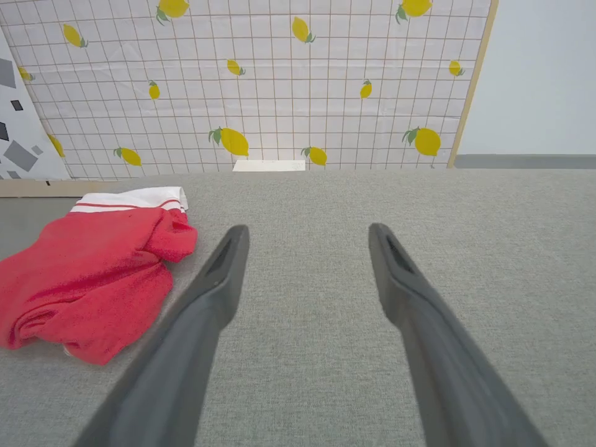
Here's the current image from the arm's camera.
**Question:** What's the distance from my viewpoint to the point at (556, 59)? Give it in cm. Tell me briefly.
**Answer:** Its depth is about 91.2 centimetres.

**Question:** What's the distance from my viewpoint to the point at (75, 90)? Give it in cm. Tell me briefly.
**Answer:** Its depth is about 80.7 centimetres.

**Question:** What's the distance from my viewpoint to the point at (517, 154)? Give it in cm. Tell me briefly.
**Answer:** Its depth is about 111.0 centimetres.

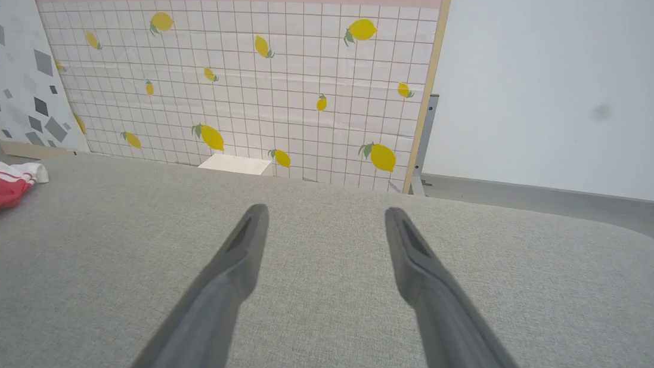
**Question:** What's the distance from my viewpoint to the point at (393, 299)? Give it in cm. Tell me briefly.
**Answer:** Its depth is about 26.8 centimetres.

**Question:** What's the distance from my viewpoint to the point at (553, 202)? Give it in cm. Tell me briefly.
**Answer:** Its depth is about 107.5 centimetres.

**Question:** What's the distance from my viewpoint to the point at (414, 270)? Give it in cm. Tell me briefly.
**Answer:** Its depth is about 8.1 centimetres.

